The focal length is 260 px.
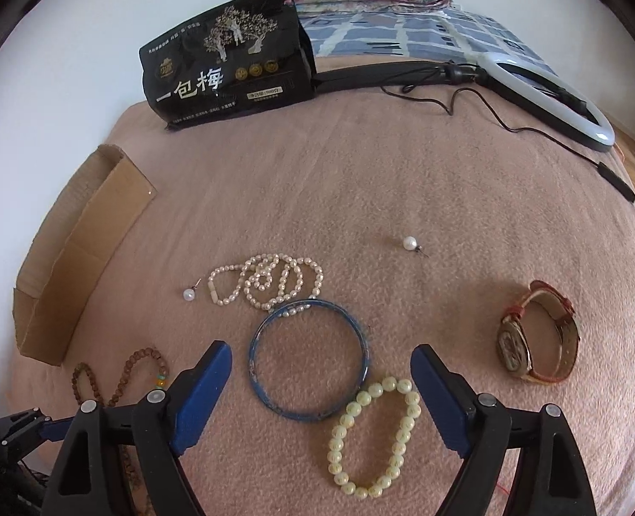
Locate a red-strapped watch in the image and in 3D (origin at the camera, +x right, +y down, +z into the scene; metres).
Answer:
(538, 334), at (0.137, 0.045, 0.114)

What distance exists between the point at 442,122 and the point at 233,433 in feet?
1.022

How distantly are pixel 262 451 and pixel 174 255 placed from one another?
0.545ft

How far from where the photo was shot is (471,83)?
248 mm

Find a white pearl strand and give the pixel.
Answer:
[270, 283]

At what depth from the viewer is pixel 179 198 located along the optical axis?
0.768ft

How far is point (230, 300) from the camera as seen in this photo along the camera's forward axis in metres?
0.167

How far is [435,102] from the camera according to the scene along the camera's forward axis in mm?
223

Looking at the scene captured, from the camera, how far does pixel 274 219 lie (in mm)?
193

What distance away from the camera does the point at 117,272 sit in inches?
8.25

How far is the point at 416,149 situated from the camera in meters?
0.200

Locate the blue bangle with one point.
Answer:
(310, 361)

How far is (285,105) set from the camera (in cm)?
27.9

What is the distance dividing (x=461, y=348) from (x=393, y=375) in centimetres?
4.2

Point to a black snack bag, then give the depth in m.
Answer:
[227, 61], 0.241 m

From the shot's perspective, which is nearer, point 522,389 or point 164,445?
point 164,445

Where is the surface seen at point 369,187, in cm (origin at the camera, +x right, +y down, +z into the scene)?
(3.9, -5.3, 18.9)

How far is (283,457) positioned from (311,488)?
2.6cm

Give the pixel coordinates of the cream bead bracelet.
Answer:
(374,438)

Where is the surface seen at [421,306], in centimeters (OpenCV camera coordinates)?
(6.0, 2.7, 14.1)

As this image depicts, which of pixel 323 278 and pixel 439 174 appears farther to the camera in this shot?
pixel 439 174

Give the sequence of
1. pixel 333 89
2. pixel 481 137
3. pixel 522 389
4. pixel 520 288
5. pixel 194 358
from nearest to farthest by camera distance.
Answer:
1. pixel 522 389
2. pixel 520 288
3. pixel 194 358
4. pixel 481 137
5. pixel 333 89

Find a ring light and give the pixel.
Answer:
[542,91]
